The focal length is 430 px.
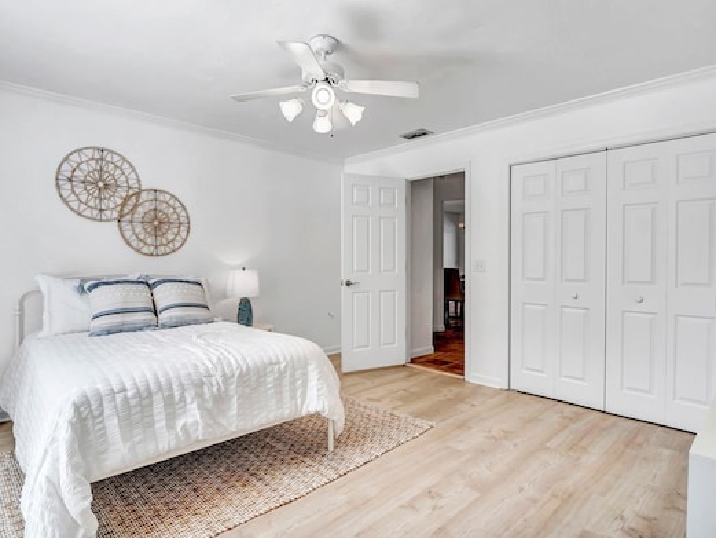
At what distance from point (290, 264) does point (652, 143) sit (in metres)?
3.52

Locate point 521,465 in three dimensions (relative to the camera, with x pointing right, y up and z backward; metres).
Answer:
(0.95, -1.14, -2.51)

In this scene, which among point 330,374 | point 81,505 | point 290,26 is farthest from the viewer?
point 330,374

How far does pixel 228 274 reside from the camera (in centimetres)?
425

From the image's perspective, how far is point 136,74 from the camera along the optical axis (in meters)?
2.87

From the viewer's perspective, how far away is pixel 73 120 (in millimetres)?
3365

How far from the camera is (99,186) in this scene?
352 centimetres

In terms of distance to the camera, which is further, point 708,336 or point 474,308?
point 474,308

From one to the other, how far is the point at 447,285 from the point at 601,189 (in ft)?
14.1

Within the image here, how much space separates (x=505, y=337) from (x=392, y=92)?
251cm

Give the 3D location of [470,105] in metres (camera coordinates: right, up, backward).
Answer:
(0.92, 1.34, -3.48)

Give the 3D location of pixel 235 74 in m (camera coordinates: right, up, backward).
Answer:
(-0.83, 1.31, -2.86)

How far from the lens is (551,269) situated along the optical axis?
363 centimetres

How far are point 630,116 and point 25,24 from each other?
392 cm

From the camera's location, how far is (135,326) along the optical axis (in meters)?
3.01

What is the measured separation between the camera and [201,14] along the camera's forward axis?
2160 mm

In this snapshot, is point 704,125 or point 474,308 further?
point 474,308

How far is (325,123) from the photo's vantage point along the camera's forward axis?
2457 millimetres

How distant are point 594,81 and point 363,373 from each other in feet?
10.6

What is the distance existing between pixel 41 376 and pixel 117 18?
6.11 ft

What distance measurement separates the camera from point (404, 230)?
4.80 m

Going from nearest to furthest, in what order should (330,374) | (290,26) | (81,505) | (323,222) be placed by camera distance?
1. (81,505)
2. (290,26)
3. (330,374)
4. (323,222)

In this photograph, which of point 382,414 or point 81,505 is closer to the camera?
point 81,505
